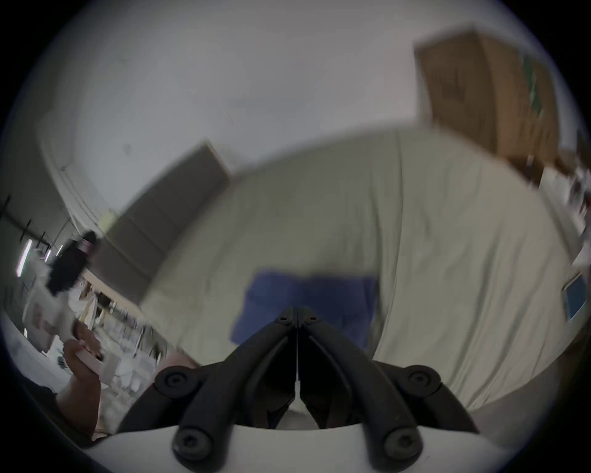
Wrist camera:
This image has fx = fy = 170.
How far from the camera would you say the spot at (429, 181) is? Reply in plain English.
Approximately 12.7 in.
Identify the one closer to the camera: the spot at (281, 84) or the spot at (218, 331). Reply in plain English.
That's the spot at (218, 331).
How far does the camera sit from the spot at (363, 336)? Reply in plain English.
Looks like 8.1 in.
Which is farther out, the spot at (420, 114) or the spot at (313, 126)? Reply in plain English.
I think the spot at (313, 126).
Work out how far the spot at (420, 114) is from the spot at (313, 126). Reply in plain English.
roughly 25.1 in
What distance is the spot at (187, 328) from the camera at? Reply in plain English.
Estimated at 14.8 in.
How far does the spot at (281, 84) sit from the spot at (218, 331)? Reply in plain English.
My estimate is 46.5 in.
